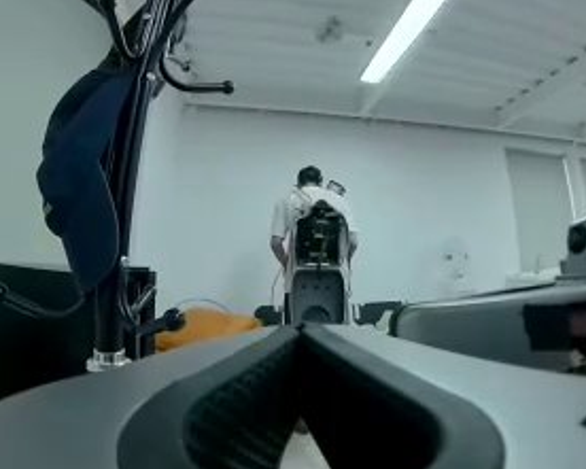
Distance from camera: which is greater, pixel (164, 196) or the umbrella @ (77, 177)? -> pixel (164, 196)
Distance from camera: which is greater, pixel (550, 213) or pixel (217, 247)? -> pixel (550, 213)
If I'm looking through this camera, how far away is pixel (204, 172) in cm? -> 304 centimeters
